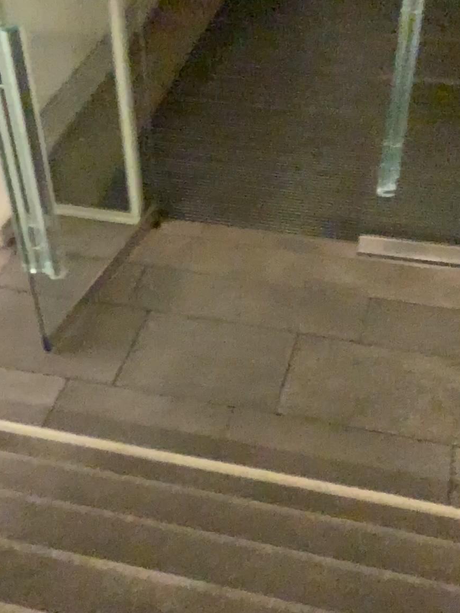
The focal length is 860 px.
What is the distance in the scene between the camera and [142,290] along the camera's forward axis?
14.7 ft

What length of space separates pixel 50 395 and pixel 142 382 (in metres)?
0.42

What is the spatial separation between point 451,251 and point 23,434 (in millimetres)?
2512

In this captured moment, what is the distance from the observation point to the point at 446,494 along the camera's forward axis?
10.9ft

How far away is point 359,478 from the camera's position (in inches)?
134

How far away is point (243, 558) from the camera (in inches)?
105

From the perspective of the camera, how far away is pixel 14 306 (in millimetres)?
4382

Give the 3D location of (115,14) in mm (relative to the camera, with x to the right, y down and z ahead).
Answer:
(-541, -1367, 4109)

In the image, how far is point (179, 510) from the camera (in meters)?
2.98

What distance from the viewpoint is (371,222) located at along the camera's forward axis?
16.1ft

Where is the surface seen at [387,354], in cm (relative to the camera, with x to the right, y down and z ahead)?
(75, 23, 409)

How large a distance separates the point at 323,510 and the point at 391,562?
1.34 ft

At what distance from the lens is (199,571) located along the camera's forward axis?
2563 mm

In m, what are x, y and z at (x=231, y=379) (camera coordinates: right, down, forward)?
(0.01, 0.34, 3.97)

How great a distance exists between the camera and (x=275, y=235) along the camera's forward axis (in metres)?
4.83
